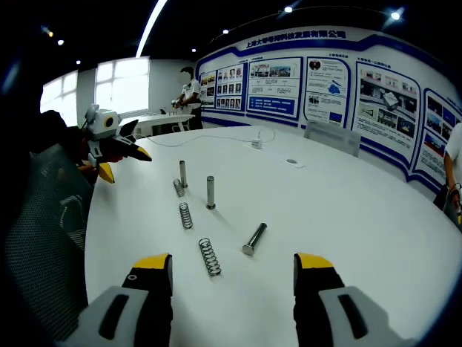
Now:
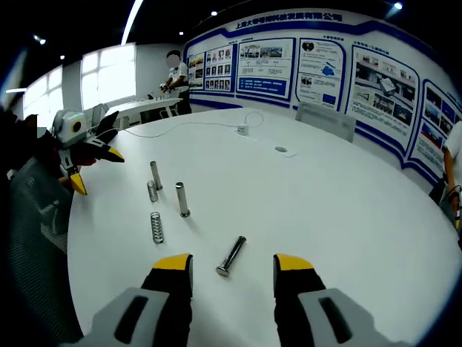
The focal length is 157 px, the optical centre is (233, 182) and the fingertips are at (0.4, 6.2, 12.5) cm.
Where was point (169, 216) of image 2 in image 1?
[195, 208]
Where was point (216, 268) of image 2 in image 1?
[243, 247]
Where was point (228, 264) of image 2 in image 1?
[254, 242]
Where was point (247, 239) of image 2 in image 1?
[267, 226]
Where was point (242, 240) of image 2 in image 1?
[263, 226]
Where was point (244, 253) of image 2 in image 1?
[265, 237]
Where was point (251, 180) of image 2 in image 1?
[267, 184]
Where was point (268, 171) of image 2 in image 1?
[281, 178]
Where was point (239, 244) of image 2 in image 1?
[261, 228]
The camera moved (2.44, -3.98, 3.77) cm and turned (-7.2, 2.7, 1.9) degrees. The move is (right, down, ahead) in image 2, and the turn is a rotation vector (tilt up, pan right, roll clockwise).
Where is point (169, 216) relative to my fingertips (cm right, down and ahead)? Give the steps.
Match in image 1: (195, 208)
Lens distortion: too large to triangulate
Depth by eye ≈ 23.0 cm
Right of the camera ≈ -10.2 cm
Down from the camera ≈ 5.5 cm
From the fingertips = (right, down, depth) - fingertips = (-10.2, 5.5, 23.0) - (0.4, 6.2, 12.5) = (-10.6, -0.7, 10.5) cm
Would the fingertips close on that exact spot? no
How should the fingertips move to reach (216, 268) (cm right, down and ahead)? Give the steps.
Match in image 1: (243, 247)
Lens distortion: too large to triangulate
Depth by eye ≈ 15.7 cm
Right of the camera ≈ -1.9 cm
Down from the camera ≈ 9.8 cm
From the fingertips = (right, down, depth) - fingertips = (-1.9, 9.8, 15.7) - (0.4, 6.2, 12.5) = (-2.3, 3.6, 3.2) cm
Would the fingertips close on that exact spot? no
